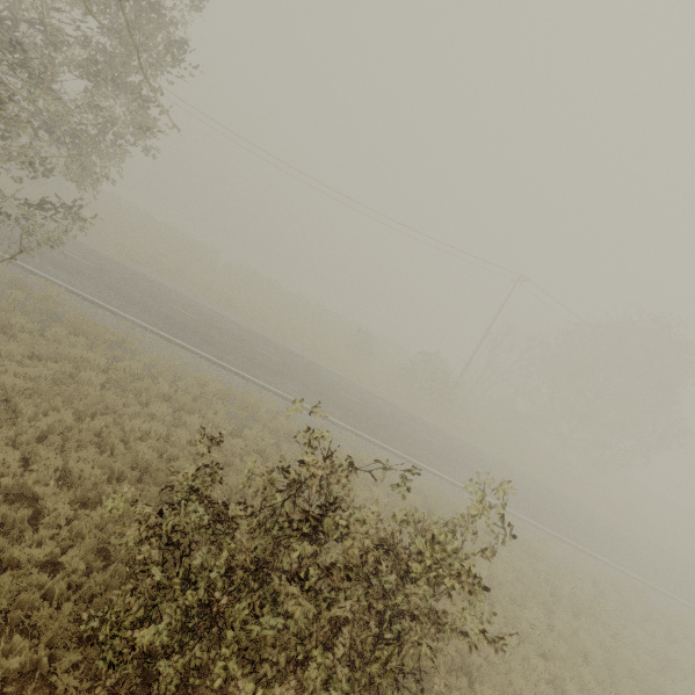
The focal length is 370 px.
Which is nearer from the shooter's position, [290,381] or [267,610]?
[267,610]

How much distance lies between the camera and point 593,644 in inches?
459

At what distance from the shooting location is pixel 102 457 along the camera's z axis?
341 inches

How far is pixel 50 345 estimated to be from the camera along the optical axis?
36.8 ft

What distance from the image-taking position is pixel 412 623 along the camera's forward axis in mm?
5183

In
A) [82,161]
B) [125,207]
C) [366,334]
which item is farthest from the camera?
[125,207]

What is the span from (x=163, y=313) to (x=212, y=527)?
592 inches

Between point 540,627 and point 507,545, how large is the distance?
3531mm

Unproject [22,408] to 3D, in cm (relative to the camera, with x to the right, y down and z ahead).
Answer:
(-779, 148, 901)

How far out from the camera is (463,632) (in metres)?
5.14

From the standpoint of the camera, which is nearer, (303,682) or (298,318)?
(303,682)

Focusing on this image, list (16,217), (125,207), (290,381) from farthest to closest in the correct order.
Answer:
(125,207) > (290,381) > (16,217)

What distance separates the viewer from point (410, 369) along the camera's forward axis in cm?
3086

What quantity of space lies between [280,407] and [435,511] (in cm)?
738

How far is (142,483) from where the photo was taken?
8.62 metres

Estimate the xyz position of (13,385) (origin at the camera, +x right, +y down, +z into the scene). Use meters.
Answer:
(-8.11, 0.93, 9.12)

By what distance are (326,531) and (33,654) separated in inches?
172

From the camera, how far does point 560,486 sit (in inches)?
1064

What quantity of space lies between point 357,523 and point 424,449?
1449cm

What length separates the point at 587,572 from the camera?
53.0 ft
